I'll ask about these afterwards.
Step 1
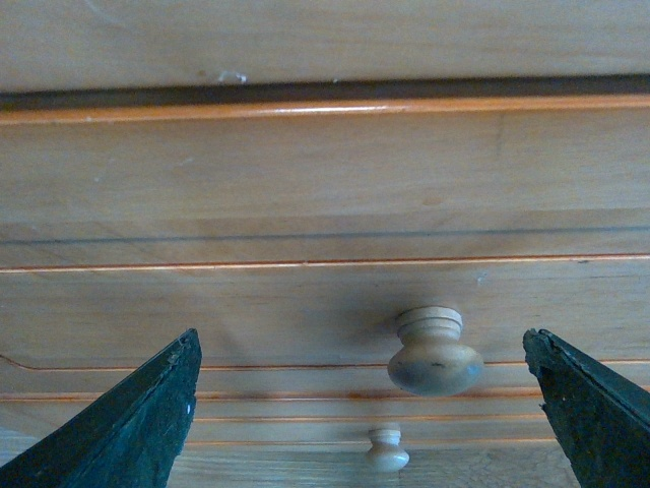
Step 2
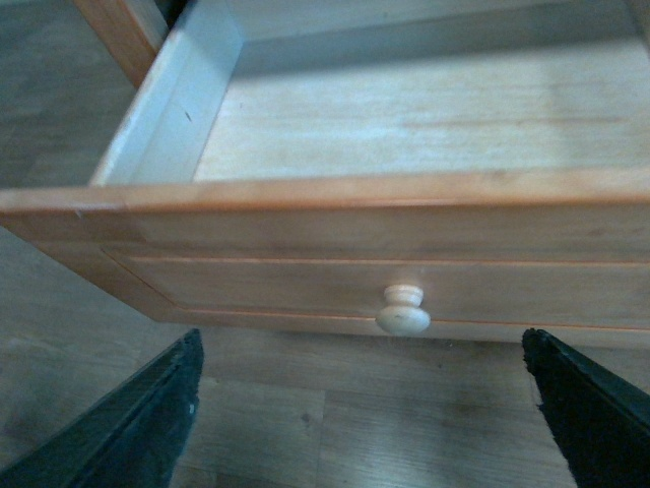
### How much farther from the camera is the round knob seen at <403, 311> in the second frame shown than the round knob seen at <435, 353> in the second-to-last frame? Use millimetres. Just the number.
80

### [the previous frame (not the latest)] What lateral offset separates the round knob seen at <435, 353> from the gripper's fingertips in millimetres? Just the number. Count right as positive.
+19

